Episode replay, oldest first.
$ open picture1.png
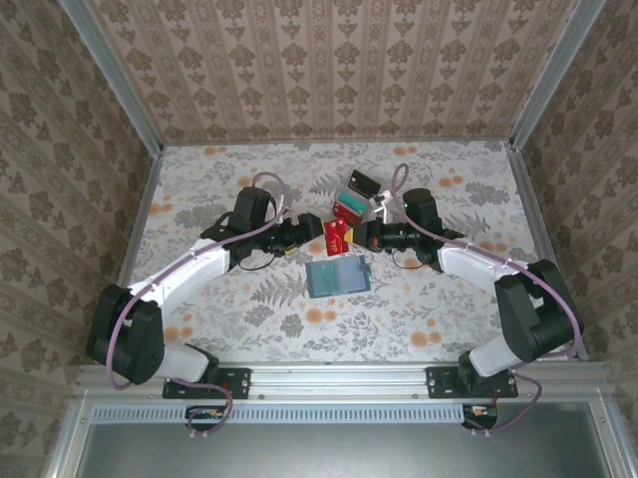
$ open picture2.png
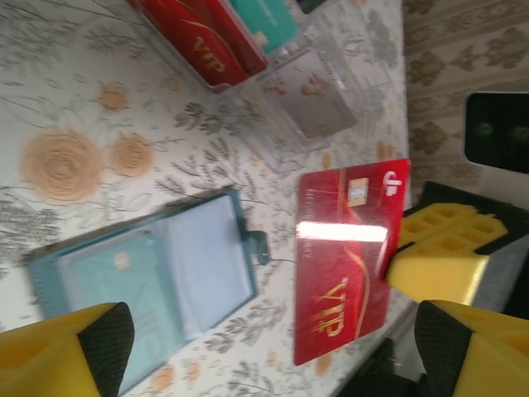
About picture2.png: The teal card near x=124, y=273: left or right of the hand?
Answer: left
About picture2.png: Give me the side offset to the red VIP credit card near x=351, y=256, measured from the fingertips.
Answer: 3.2 cm to the right
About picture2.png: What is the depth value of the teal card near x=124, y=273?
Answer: 20.3 cm
